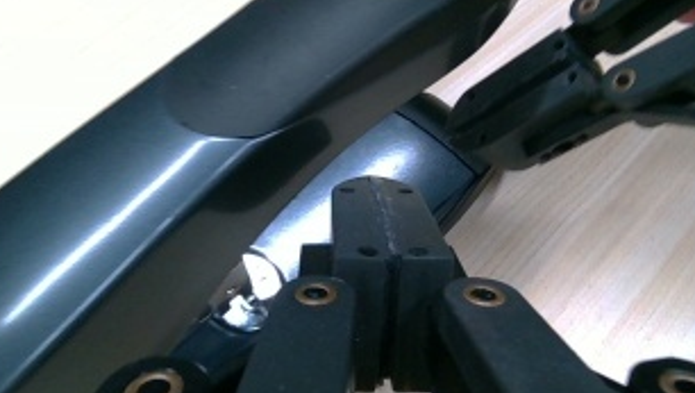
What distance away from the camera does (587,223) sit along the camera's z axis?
17.4cm

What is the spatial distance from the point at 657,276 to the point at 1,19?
0.304 metres

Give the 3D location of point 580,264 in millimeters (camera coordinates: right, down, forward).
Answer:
(78, 23, 166)

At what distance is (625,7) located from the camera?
124mm

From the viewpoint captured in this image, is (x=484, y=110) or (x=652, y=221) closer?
(x=484, y=110)

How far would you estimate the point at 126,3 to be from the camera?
0.245m

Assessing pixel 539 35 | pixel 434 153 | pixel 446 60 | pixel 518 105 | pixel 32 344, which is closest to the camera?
pixel 32 344

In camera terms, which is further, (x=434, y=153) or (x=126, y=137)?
(x=434, y=153)

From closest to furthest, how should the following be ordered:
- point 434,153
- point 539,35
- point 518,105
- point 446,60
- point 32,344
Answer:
point 32,344 < point 446,60 < point 518,105 < point 434,153 < point 539,35

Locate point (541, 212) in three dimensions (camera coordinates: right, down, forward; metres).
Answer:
(0.069, 0.006, 0.177)

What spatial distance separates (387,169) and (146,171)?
0.321 feet

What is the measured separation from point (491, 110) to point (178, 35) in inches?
6.24

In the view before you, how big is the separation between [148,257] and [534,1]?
227 mm

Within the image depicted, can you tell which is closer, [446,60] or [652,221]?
[446,60]

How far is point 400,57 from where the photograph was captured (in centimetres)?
9.6

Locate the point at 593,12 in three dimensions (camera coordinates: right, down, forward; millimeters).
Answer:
(63, -47, 129)

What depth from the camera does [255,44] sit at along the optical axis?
0.091m

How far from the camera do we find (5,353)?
0.236ft

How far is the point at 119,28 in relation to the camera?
235 mm

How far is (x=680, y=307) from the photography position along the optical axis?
0.516ft

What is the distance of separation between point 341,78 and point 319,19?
1.3 centimetres

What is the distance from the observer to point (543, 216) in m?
0.176

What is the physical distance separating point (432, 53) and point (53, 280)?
0.263 feet
